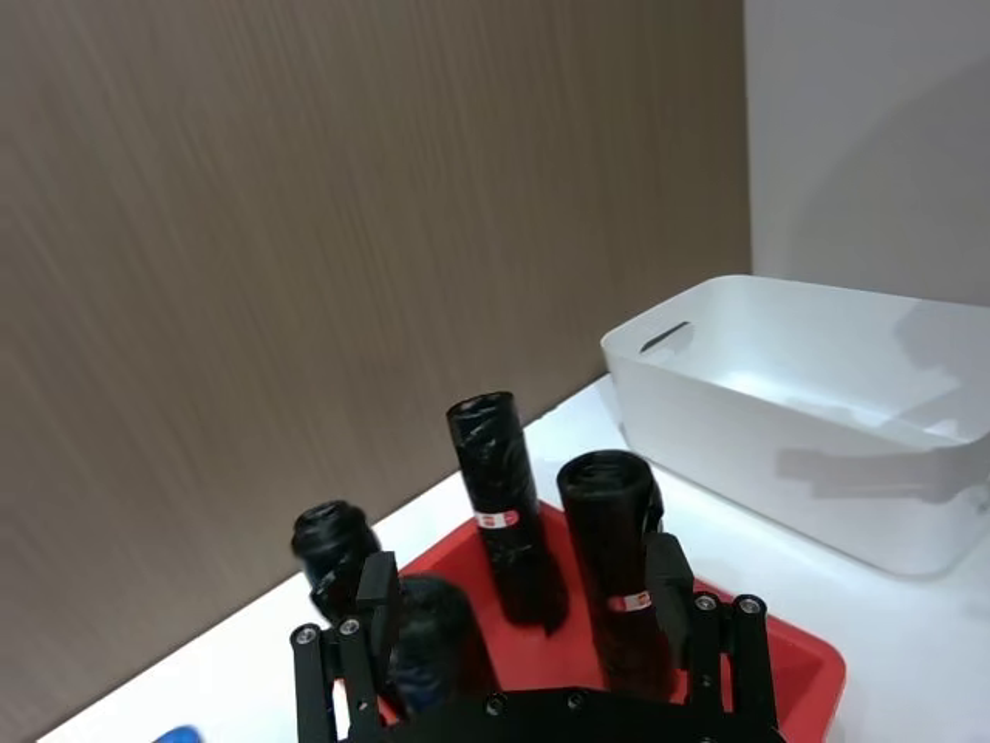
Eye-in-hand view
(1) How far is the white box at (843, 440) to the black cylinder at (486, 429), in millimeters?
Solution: Approx. 222 mm.
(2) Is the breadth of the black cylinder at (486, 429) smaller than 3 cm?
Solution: No.
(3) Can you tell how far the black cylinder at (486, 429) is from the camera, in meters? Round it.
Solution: Approx. 0.38 m.
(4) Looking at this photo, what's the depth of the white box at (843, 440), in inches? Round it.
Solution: Approx. 15 in.
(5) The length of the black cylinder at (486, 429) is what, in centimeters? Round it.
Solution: Approx. 16 cm.
